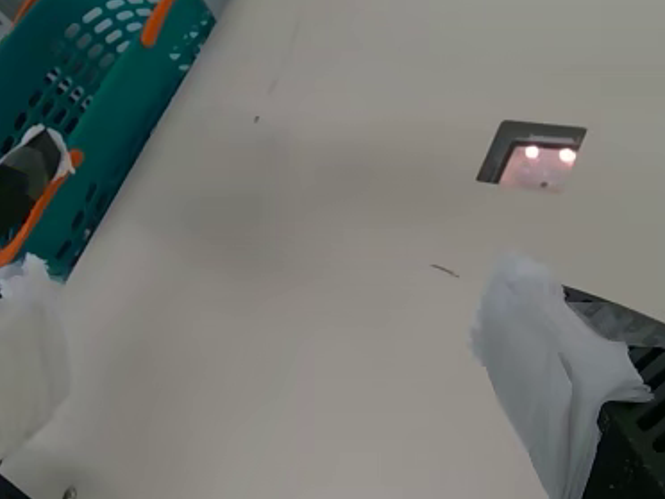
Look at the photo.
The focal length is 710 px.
Question: Assess if the spot at (367, 326) is at a larger distance from the camera than the spot at (104, 67). (yes/no)
Answer: No

Question: Assess if the spot at (463, 142) is at a larger distance from the camera than the spot at (211, 31). (yes/no)
Answer: No

Question: Give me the depth of the spot at (252, 403). Give it in cm. Tell me briefly.
Answer: Maybe 49.7 cm.

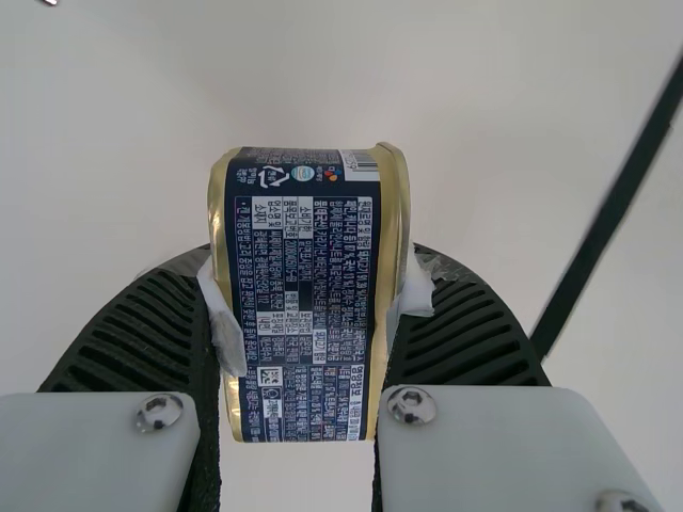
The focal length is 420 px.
Question: Assess if the spot at (107, 177) is at a larger distance from the camera than the spot at (647, 402). (yes/no)
Answer: No

Question: Assess if the spot at (141, 125) is at a larger distance from the camera than the spot at (365, 476). (yes/no)
Answer: No

Question: Give me the depth of the spot at (344, 136). Give it in cm. Tell me briefly.
Answer: Maybe 25.5 cm.

